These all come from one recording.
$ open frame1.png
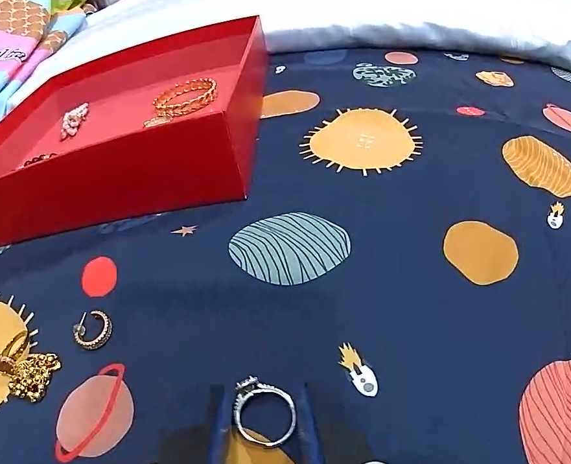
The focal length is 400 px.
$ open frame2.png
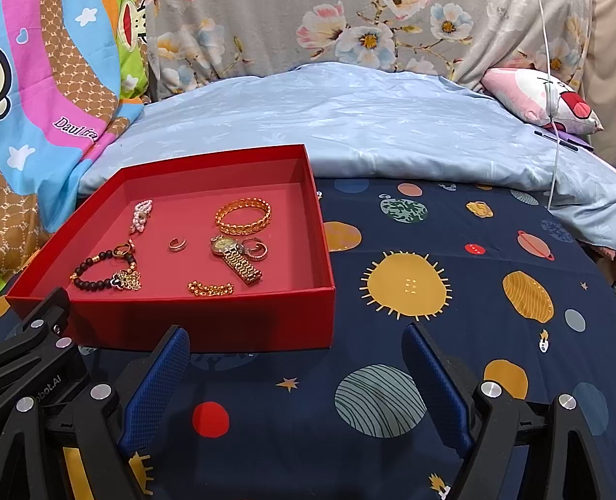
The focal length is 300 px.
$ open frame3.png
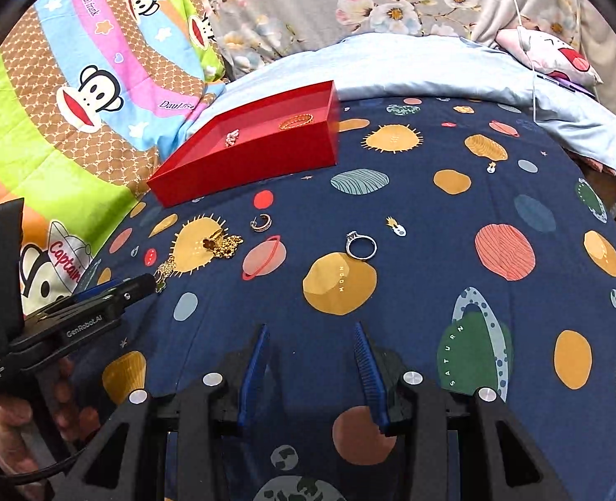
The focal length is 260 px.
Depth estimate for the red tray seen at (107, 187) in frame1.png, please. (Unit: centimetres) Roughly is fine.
19 cm.
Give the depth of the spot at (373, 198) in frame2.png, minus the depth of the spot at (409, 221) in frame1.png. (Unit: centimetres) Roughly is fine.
15 cm.
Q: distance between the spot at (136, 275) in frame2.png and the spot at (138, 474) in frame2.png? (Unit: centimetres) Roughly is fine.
17 cm.
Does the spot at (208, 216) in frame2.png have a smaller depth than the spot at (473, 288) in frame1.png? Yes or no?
No.
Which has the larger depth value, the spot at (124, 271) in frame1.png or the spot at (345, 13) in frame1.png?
The spot at (345, 13) in frame1.png.
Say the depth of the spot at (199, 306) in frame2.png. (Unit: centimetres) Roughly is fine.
14 cm.
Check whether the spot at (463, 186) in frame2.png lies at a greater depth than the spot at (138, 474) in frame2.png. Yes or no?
Yes.
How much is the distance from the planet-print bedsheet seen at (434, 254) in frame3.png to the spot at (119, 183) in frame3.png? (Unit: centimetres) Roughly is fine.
52 cm.
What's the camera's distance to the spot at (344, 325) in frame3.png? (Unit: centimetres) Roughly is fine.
14 cm.
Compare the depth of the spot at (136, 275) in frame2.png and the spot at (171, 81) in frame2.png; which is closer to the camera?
The spot at (136, 275) in frame2.png.
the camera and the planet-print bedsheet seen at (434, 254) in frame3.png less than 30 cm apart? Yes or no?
Yes.
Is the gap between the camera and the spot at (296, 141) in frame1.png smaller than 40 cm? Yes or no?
Yes.
